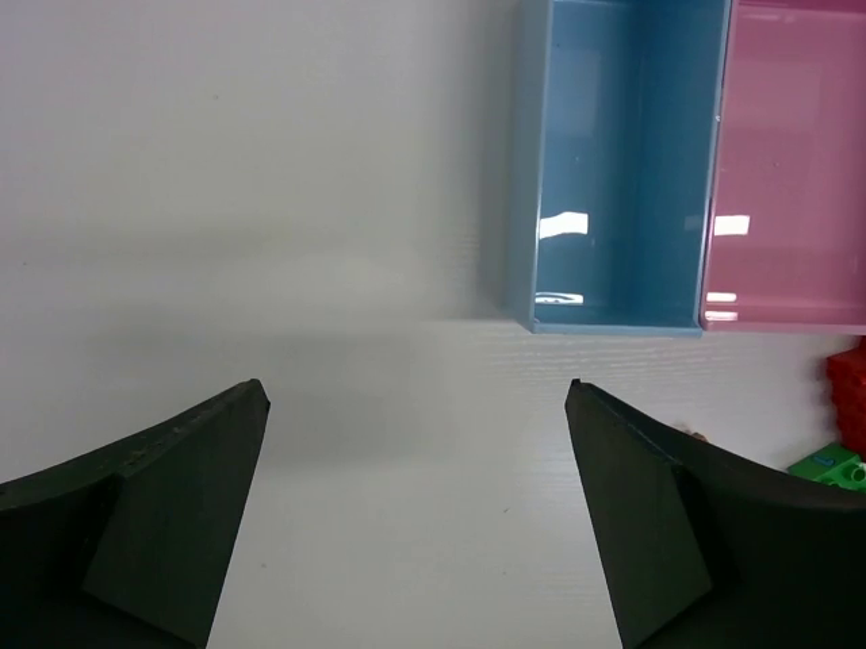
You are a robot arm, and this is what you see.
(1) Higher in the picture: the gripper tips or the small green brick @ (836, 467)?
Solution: The gripper tips.
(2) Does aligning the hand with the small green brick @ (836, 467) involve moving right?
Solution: Yes.
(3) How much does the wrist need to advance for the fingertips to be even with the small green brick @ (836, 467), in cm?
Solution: 4.5 cm.
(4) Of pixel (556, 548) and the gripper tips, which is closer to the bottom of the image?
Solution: Pixel (556, 548).
